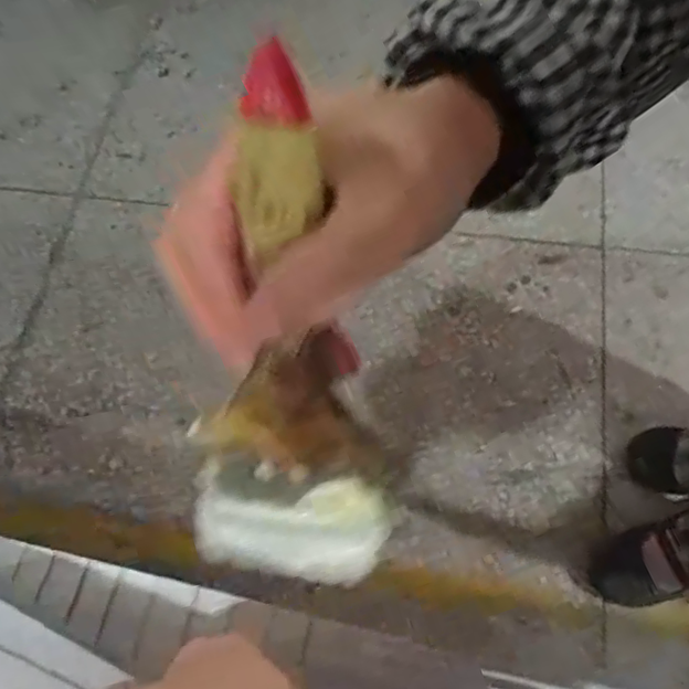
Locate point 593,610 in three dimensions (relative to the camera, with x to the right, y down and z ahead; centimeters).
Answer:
(34.9, 37.2, 89.5)

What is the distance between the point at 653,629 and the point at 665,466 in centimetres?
23.2

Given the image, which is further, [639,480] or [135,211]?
[135,211]

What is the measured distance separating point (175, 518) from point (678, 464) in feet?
2.538

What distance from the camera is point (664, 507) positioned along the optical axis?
0.938 m

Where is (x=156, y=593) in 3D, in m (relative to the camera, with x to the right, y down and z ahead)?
(-0.081, 0.107, 0.273)

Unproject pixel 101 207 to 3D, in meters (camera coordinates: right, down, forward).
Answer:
(-0.451, -0.254, 1.181)

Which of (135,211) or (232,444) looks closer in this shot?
(232,444)

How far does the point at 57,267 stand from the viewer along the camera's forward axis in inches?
44.27

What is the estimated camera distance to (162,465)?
39.85 inches

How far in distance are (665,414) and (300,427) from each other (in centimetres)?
93.2

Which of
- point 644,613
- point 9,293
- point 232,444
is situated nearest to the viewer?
point 232,444

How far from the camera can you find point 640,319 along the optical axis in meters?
1.079

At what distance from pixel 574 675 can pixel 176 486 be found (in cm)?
63.6

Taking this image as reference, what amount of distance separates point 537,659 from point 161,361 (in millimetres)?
729

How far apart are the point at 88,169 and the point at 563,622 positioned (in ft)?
3.595

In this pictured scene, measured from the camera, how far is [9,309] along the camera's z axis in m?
1.121

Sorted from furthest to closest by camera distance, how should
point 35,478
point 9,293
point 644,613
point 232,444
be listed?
point 9,293, point 35,478, point 644,613, point 232,444

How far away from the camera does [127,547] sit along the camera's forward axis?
3.256 ft

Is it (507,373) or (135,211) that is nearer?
(507,373)

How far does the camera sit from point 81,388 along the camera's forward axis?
106.8 cm

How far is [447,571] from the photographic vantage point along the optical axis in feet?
3.038

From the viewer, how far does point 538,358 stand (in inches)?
41.64
